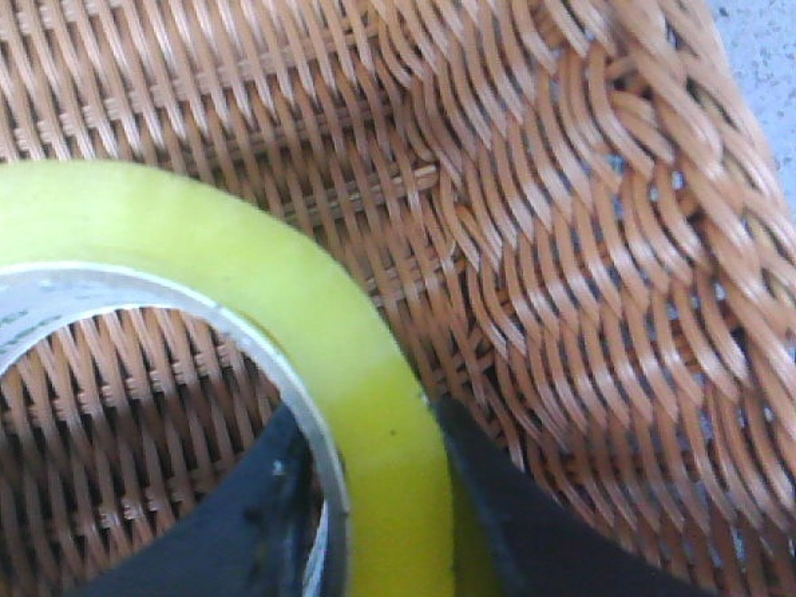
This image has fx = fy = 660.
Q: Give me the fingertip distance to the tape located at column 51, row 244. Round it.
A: That's about 6 cm.
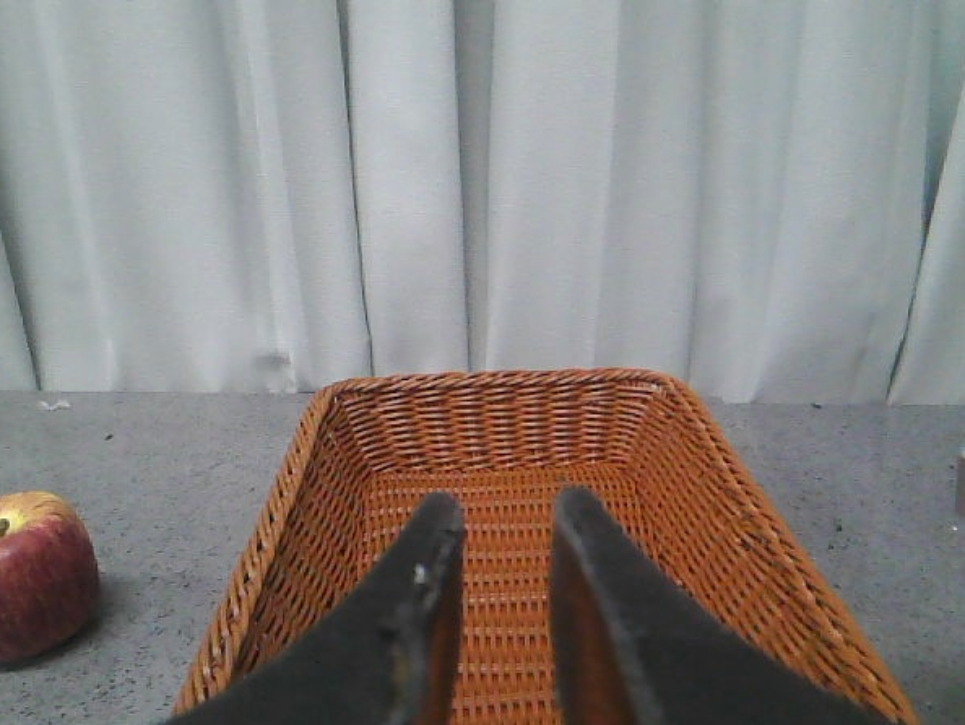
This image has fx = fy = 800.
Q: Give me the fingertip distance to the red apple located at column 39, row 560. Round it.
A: That's about 33 cm.
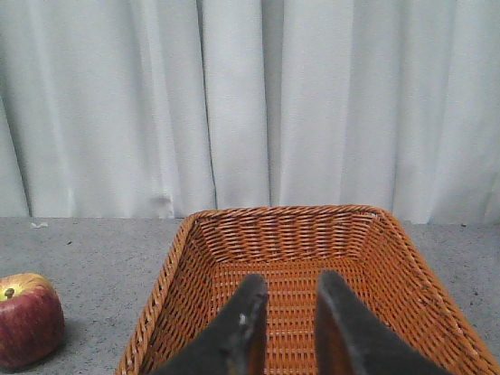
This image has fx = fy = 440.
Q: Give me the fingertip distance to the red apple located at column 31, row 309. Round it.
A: That's about 33 cm.
